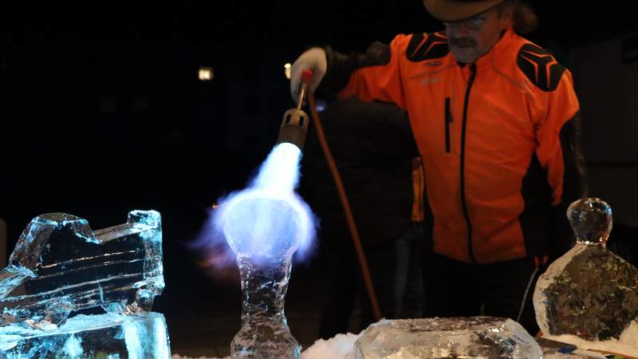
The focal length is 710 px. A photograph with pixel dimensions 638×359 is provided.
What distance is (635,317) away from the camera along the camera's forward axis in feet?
4.77

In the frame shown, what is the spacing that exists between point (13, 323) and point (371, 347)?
60 cm

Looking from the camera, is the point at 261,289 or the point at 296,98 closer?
the point at 261,289

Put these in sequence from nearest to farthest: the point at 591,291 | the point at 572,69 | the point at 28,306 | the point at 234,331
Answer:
the point at 28,306
the point at 591,291
the point at 234,331
the point at 572,69

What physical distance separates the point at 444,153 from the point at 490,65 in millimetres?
335

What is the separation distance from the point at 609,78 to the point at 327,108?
23.7 ft

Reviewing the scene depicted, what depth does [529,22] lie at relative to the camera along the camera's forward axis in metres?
2.47

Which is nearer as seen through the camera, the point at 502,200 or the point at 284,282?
the point at 284,282

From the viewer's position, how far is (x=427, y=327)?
1270mm

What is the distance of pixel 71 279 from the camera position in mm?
1236

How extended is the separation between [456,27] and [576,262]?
1.07m

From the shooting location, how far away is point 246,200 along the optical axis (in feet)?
3.95

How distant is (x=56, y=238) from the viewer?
1.22m

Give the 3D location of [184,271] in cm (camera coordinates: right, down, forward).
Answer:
(-169, 116, 893)

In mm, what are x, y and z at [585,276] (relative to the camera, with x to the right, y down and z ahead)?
(538, 196, 1434)

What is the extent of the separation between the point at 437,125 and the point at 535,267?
610mm

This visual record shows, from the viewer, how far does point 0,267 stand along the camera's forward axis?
191 cm

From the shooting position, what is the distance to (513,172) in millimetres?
2385

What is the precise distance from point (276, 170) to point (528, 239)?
1.34 meters

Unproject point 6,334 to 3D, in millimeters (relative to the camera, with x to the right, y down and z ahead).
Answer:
(-516, 256, 1175)

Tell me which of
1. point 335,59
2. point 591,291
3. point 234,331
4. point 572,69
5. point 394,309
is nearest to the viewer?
point 591,291

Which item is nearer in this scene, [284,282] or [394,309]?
[284,282]

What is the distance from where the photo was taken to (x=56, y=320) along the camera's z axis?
121 centimetres
